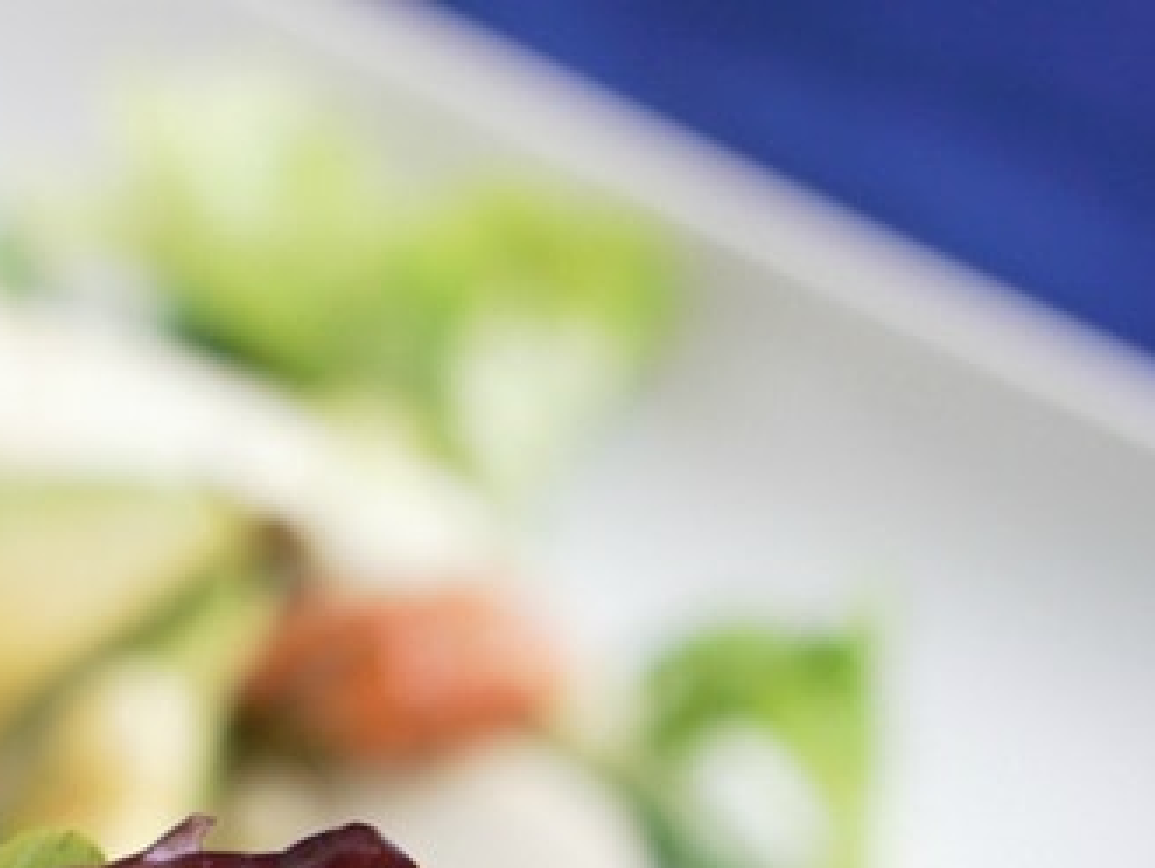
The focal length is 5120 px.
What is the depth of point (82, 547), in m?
0.457
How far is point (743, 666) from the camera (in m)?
0.464
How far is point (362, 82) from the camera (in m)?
0.501
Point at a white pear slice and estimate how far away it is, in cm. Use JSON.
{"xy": [82, 421], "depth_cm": 46.7}
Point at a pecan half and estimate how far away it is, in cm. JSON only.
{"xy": [400, 673], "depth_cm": 44.8}
